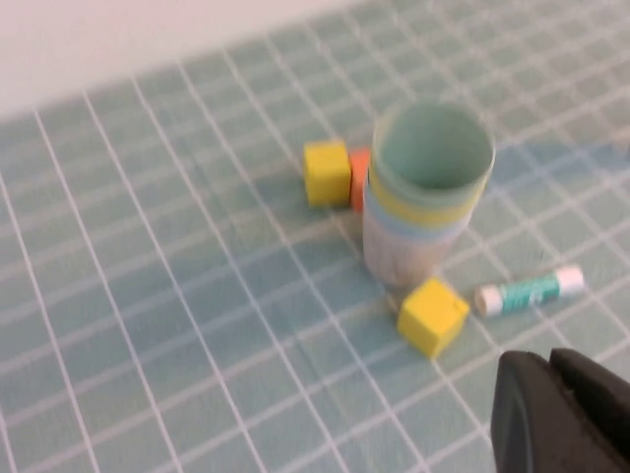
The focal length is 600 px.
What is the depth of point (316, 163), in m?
0.489
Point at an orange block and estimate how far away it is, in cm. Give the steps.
Pixel: (359, 157)
Edges: (359, 149), (359, 212)
Size in the image = 212 - 149 = 63 px
Real size ≈ 5.3 cm
Depth = focal length × real size / size in the image = 600 × 5.3 / 63 = 50.5 cm
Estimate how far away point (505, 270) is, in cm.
48.2
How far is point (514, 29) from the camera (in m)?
0.659
